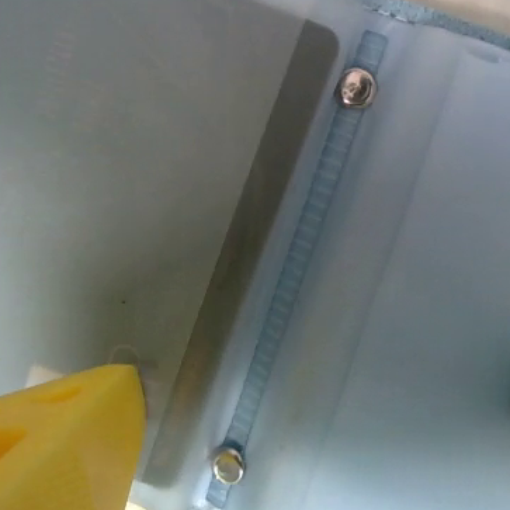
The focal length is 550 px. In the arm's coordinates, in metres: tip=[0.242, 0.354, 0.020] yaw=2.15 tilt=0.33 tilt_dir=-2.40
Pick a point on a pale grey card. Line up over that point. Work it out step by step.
Pale grey card: at (101, 155)
Going straight down, the gripper lands at: (340, 391)
Error right in the image ≈ -0.037 m
Error up in the image ≈ 0.041 m
Image right, in the arm's axes = (cos(yaw), sin(yaw)) = (cos(2.15), sin(2.15)) = (-0.547, 0.837)
Image up, in the arm's axes = (-sin(yaw), cos(yaw)) = (-0.837, -0.547)
Move = error right × image right + error up × image up = -0.037 × (-0.547, 0.837) + 0.041 × (-0.837, -0.547) = (-0.014, -0.053) m
New position = tip + move = (0.242, 0.354) + (-0.014, -0.053) = (0.228, 0.301) m
Length of the move = √((-0.014)² + (-0.053)²) = 0.055 m
Already lined up (within 0.02 m)? 0.055 ≥ 0.02, so no
